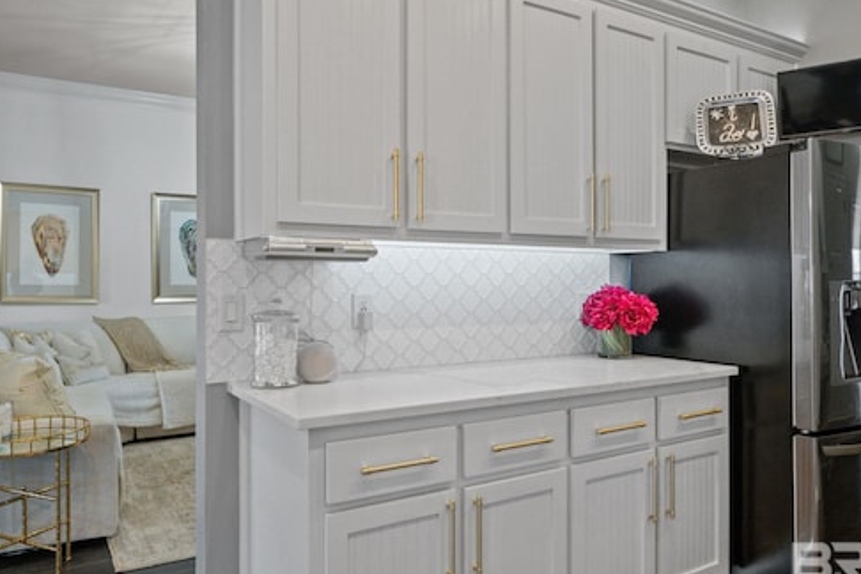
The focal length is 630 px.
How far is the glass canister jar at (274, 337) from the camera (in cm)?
209.4
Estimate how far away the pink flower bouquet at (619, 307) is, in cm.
281.6
